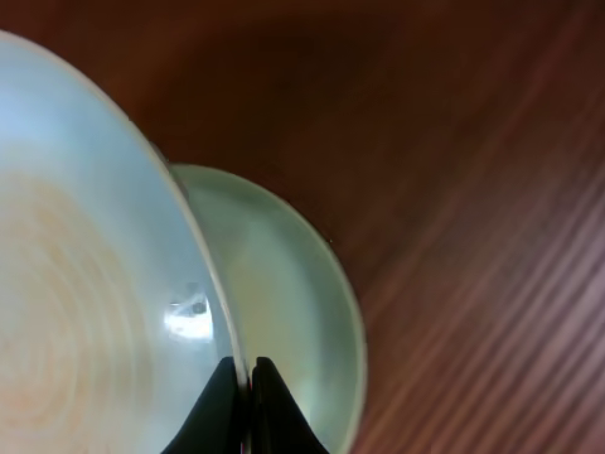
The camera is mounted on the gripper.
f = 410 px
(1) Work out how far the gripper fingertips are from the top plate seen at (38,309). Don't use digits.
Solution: sixty-seven millimetres
